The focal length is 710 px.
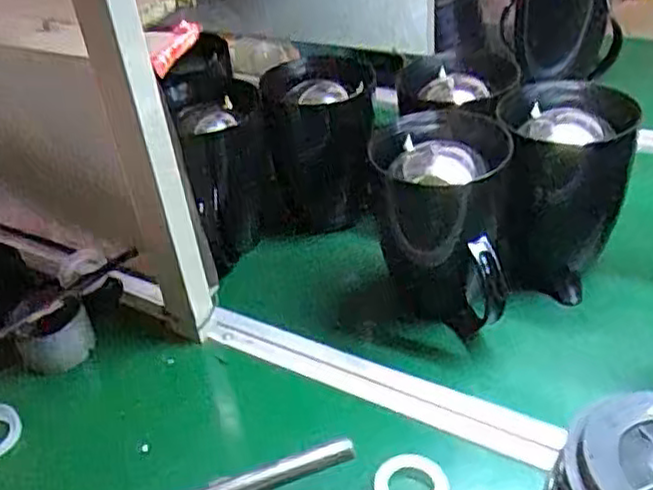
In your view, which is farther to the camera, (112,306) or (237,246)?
(237,246)

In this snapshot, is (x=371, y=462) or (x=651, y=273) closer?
(x=371, y=462)

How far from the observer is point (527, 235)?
714mm

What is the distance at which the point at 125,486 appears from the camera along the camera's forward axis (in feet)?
2.275

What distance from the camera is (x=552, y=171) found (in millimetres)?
668

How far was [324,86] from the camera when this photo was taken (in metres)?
0.812

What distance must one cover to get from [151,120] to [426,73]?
30.8cm

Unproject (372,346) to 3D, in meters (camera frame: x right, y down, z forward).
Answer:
(0.048, 0.106, 0.744)

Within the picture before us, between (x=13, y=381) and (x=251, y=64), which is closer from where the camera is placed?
(x=13, y=381)

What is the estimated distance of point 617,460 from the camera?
1.338 feet

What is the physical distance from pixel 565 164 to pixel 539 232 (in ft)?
0.259

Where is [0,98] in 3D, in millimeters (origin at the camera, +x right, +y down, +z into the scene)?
(-353, -159, 757)

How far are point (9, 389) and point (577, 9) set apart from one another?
885mm

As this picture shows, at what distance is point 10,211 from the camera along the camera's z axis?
2.950 feet

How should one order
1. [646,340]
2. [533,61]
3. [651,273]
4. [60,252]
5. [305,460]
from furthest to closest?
[533,61] → [60,252] → [651,273] → [646,340] → [305,460]

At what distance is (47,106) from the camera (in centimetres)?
70.7

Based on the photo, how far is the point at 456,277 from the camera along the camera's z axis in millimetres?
725

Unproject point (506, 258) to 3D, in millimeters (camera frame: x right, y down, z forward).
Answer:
(182, 14, 728)

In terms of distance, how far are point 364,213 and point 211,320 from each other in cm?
22.4

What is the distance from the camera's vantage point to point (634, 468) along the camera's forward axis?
405 millimetres

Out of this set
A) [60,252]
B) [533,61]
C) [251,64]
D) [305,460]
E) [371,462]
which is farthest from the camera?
[251,64]

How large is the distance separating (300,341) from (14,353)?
0.292 meters

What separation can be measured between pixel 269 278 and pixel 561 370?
1.100 ft
